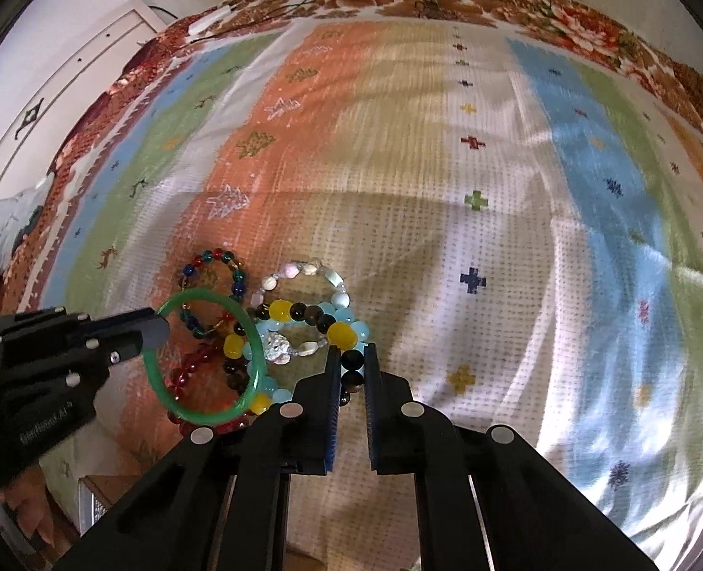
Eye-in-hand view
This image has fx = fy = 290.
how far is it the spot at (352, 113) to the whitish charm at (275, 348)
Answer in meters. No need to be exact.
roughly 0.21 meters
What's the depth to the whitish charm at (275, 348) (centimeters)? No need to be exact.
roughly 16 centimeters
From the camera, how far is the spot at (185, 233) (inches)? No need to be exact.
roughly 8 inches
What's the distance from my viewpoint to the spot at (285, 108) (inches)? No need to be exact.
roughly 10 inches
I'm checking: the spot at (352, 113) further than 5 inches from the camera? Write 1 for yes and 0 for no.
1
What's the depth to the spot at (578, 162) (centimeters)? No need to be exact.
roughly 18 centimeters
